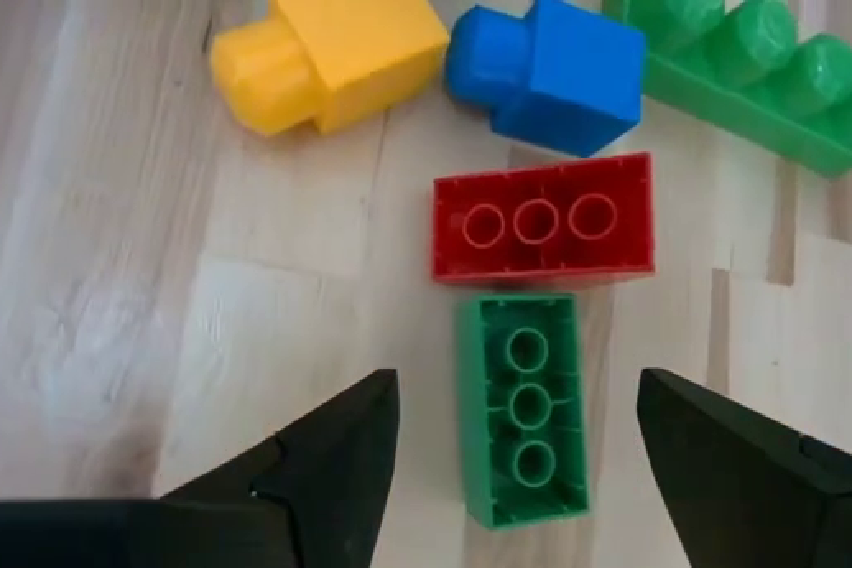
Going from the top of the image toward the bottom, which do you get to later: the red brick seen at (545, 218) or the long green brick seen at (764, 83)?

the red brick

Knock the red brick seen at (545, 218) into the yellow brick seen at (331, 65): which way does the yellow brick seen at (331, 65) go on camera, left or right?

left

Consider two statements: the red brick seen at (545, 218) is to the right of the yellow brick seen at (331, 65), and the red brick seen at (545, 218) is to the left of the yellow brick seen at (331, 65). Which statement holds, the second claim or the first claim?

the first claim

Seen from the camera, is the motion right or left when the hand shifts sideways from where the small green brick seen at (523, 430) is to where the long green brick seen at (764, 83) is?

right

